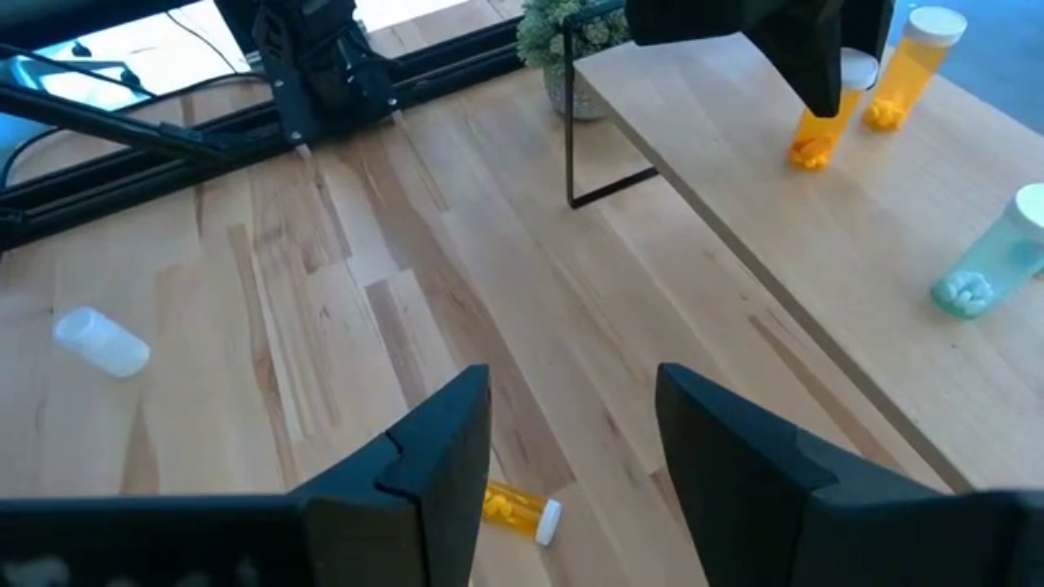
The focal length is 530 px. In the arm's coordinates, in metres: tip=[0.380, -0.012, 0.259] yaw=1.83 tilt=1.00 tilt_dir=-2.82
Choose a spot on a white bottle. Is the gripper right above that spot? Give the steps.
White bottle: pixel (88, 333)
Where the gripper would land: (594, 580)
Offset right in the picture ~ -0.360 m
Offset up in the picture ~ 0.155 m
Picture right, in the arm's axes = (cos(yaw), sin(yaw)) = (cos(1.83), sin(1.83)) = (-0.256, 0.967)
Picture up, in the arm's axes = (-sin(yaw), cos(yaw)) = (-0.967, -0.256)
Move = offset right * picture right + offset up * picture up = -0.360 * (-0.256, 0.967) + 0.155 * (-0.967, -0.256) = (-0.058, -0.388) m
Target = tip + move = (0.380, -0.012) + (-0.058, -0.388) = (0.322, -0.400) m
Length of the move = sqrt((-0.058)**2 + (-0.388)**2) = 0.392 m
Lined up (within 0.02 m)? 0.392 >= 0.02, so no
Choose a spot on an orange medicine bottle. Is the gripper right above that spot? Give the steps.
Orange medicine bottle: pixel (933, 31)
Where the gripper would land: (594, 580)
Offset right in the picture ~ 0.187 m
Offset up in the picture ~ 0.213 m
Picture right, in the arm's axes = (cos(yaw), sin(yaw)) = (cos(1.83), sin(1.83)) = (-0.256, 0.967)
Picture up, in the arm's axes = (-sin(yaw), cos(yaw)) = (-0.967, -0.256)
Move = offset right * picture right + offset up * picture up = 0.187 * (-0.256, 0.967) + 0.213 * (-0.967, -0.256) = (-0.254, 0.126) m
Target = tip + move = (0.380, -0.012) + (-0.254, 0.126) = (0.126, 0.114) m
Length of the move = sqrt((-0.254)**2 + 0.126**2) = 0.284 m
Lined up (within 0.02 m)? 0.284 >= 0.02, so no
